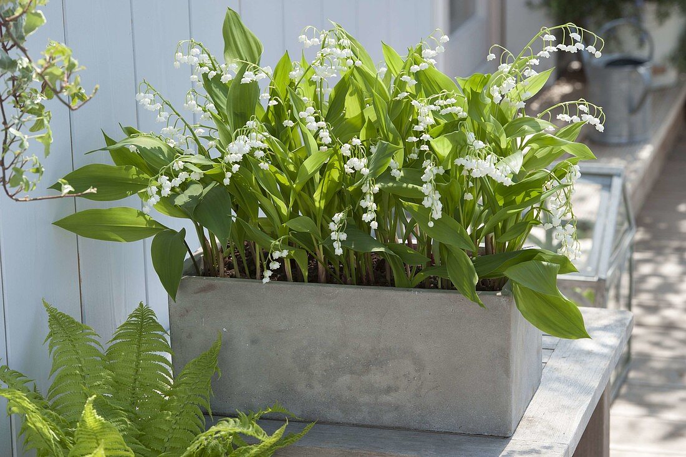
> distance camera the grey concrete planter box
Measure in metres.
1.83m
> Let me know the depth of the spot at pixel column 84, row 179. Measure in metres.
1.84m
> Say the depth of the spot at pixel column 310, row 198. Measure in metres.
1.83m
> What is the depth value of the spot at pixel column 375, row 168 (metres)?
1.72m
> What depth does the camera see the spot at pixel column 527, row 258 at (metres)?
1.79m
> Measure how far the grey concrete planter box seen at column 362, row 353 and the spot at pixel column 84, row 179 are from each other. Measure in metres.
0.45m
